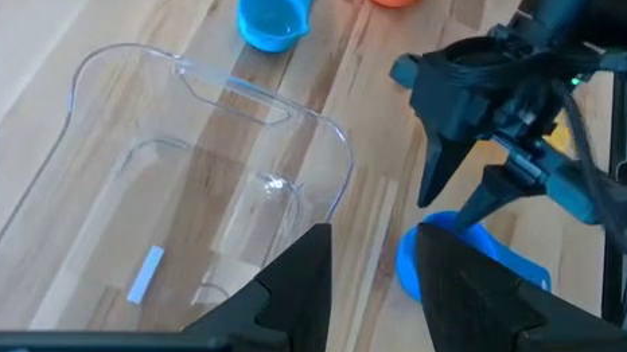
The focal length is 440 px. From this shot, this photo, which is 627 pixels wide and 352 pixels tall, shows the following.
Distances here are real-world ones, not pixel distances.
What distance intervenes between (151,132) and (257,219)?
112mm

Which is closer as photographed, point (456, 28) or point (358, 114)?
point (358, 114)

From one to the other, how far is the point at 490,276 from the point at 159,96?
1.140ft

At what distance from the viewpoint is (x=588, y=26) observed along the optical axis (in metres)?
0.229

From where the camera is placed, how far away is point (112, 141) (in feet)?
1.155

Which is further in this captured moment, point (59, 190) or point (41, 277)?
point (59, 190)

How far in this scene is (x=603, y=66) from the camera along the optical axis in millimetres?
217

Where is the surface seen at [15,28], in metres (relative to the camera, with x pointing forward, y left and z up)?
(0.362, 0.241, 0.119)

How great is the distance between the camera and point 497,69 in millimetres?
230

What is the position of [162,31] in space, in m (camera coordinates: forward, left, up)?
(0.391, 0.133, 0.128)

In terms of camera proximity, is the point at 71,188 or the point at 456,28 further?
the point at 456,28

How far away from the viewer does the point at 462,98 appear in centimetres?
23.3

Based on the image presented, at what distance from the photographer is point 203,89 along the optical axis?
1.256 ft

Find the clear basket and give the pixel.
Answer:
(203, 207)

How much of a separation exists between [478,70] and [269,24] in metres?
0.226

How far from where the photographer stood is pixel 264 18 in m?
0.398

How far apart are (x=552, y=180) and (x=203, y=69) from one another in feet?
0.959

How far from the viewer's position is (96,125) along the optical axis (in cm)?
35.3
